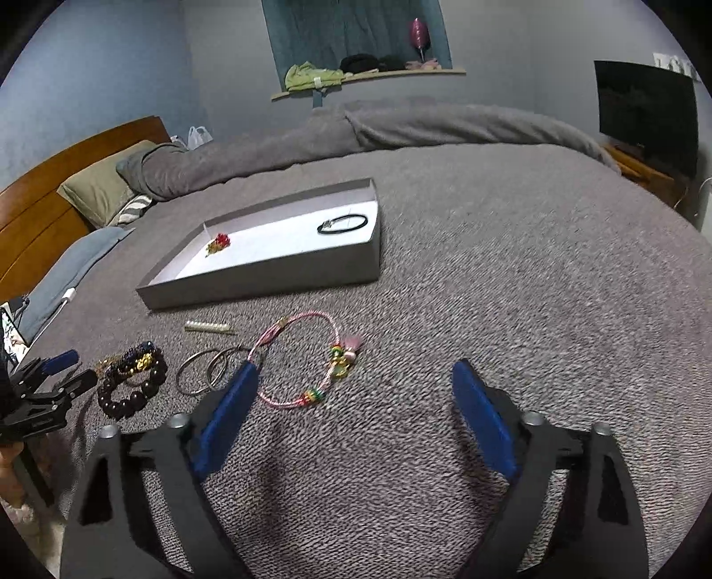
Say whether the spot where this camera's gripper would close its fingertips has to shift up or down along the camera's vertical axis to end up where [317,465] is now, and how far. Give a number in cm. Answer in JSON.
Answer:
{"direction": "down", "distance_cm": 4.8}

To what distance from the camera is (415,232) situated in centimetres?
27.4

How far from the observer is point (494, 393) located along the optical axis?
81 mm

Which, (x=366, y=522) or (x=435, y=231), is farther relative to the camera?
(x=435, y=231)

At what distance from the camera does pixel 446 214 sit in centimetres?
29.5

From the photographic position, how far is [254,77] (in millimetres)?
1683

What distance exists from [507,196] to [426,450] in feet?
1.086

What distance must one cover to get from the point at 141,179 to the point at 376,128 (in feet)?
3.380

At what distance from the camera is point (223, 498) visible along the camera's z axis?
10.5 centimetres

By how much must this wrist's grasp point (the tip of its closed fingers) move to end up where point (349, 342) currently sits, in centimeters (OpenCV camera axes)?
(-0.3, -0.6, 3.6)

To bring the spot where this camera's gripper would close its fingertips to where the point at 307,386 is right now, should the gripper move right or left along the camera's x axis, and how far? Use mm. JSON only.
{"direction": "left", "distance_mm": 27}

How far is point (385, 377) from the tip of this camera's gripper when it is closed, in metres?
0.024

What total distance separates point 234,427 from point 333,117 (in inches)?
35.06

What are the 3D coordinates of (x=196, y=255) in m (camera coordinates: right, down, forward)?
(-0.245, -0.057, 0.376)

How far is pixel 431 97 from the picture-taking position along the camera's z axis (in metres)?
1.038

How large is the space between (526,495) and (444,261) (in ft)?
0.662

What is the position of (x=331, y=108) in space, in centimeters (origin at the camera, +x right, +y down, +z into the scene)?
(-10.0, -86.6, 107.8)

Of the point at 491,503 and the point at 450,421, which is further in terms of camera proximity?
the point at 450,421

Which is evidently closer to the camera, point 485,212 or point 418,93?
point 485,212

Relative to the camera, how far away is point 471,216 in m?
0.280

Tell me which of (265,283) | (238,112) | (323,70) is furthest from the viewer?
(238,112)

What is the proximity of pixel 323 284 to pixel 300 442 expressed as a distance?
135 millimetres

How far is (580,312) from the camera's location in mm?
140

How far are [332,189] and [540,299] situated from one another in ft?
0.975

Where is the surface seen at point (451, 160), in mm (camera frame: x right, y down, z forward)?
(200, -269, 489)

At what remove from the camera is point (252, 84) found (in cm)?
172.1

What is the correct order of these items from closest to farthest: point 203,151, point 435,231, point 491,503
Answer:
point 491,503 → point 435,231 → point 203,151
